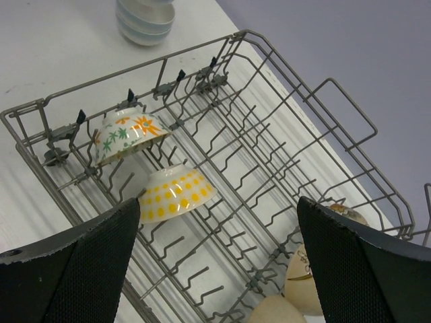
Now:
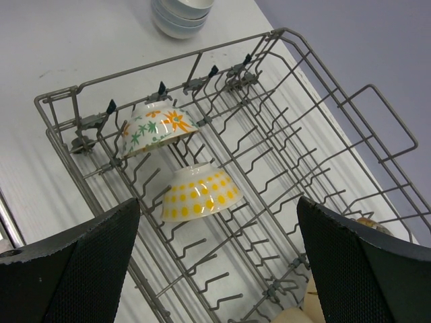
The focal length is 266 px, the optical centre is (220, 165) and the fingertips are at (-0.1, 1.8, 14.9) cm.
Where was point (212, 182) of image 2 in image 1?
[186, 181]
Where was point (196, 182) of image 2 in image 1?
[170, 182]
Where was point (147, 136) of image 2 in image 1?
[118, 142]
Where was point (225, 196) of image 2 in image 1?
[199, 193]
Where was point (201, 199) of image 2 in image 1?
[175, 199]
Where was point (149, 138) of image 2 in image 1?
[120, 145]
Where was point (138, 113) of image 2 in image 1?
[108, 121]
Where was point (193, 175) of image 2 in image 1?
[167, 176]
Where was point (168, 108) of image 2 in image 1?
[137, 114]
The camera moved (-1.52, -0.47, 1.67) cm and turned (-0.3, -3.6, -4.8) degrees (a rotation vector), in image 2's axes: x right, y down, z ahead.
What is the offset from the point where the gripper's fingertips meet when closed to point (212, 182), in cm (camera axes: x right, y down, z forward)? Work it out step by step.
Same point in image 1: (186, 181)
Lens distortion: small, but the shift is too small to rely on once the turn is undone
Depth by eye ≈ 33.8 cm
Right of the camera = (x - centre x) × depth / focal length = (212 - 220) × 33.8 / 266 = -1.0 cm
Down from the camera = (y - centre y) × depth / focal length = (182 - 165) × 33.8 / 266 = 2.2 cm
Offset = (right, down, depth) - fingertips = (-1.0, 2.2, 33.8) - (-0.1, 1.8, 14.9) = (-0.9, 0.4, 18.9) cm
Would the fingertips close on that exact spot? no
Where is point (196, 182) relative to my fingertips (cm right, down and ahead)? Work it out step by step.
Same point in image 1: (170, 182)
Lens distortion: small
With the camera's turn undone = (170, 182) rotated by (0.3, 3.6, 4.8) degrees = (186, 177)
Disparity in x = 186 - 196 = -10 px
Pixels from centre = 186 - 220 = -34 px
Depth = (focal length × move right - pixels from centre × move ahead) / disparity = (266 × (-1.52) - (-34) × 1.67) / (-10) = (-404.32 - (-56.78)) / (-10) = -347.54 / (-10) = 34.8 cm
Right of the camera = (x - centre x) × depth / focal length = (196 - 220) × 34.8 / 266 = -3.1 cm
Down from the camera = (y - centre y) × depth / focal length = (182 - 165) × 34.8 / 266 = 2.2 cm
Offset = (right, down, depth) - fingertips = (-3.1, 2.2, 34.8) - (-0.1, 1.8, 14.9) = (-3.0, 0.4, 19.9) cm
Would the fingertips close on that exact spot? no
